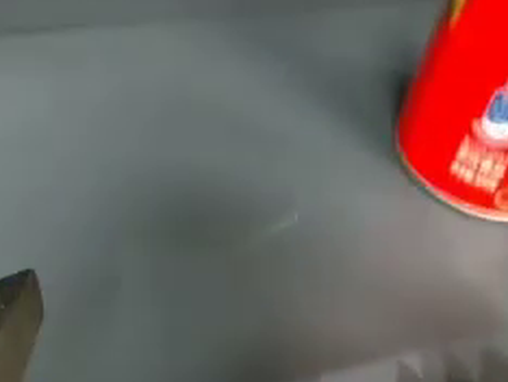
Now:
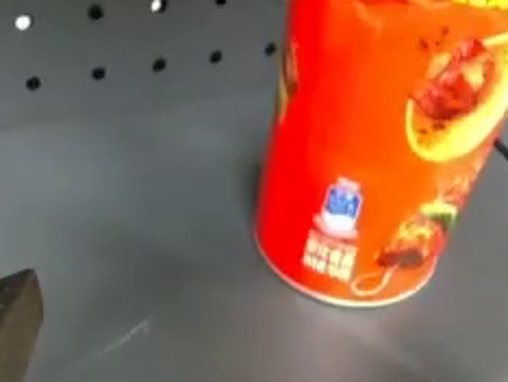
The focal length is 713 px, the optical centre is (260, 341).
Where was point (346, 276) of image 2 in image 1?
[492, 187]
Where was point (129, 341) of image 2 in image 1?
[278, 232]
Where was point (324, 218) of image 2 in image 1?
[483, 124]
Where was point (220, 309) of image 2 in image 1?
[363, 210]
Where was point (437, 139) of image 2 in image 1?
out of view
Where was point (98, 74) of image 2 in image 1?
out of view
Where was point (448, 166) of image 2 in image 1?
out of view
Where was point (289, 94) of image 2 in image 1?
out of view
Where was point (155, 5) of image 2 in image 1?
out of view
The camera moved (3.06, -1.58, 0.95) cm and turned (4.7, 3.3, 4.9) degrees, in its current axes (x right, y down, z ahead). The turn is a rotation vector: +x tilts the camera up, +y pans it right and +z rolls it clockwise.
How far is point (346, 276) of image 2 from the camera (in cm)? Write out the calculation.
Match in image 1: (492, 187)
Lens distortion: small
Corrected for the turn = (492, 187) rotated by (-4.7, -3.3, -4.9) degrees = (433, 232)
Disparity in x = 433 - 346 = 87 px
Pixels from centre = 433 - 260 = 173 px
Depth = (focal length * move right - pixels from centre * move ahead) / disparity = (713 * 3.06 - 173 * 0.95) / 87 = (2181.78 - 164.35) / 87 = 2017.43 / 87 = 23.2 cm
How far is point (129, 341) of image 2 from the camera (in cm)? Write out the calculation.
Match in image 1: (278, 232)
Lens distortion: small
Corrected for the turn = (278, 232) rotated by (-4.7, -3.3, -4.9) degrees = (230, 292)
Disparity in x = 230 - 129 = 101 px
Pixels from centre = 230 - 260 = -30 px
Depth = (focal length * move right - pixels from centre * move ahead) / disparity = (713 * 3.06 - (-30) * 0.95) / 101 = (2181.78 - (-28.5)) / 101 = 2210.28 / 101 = 21.9 cm
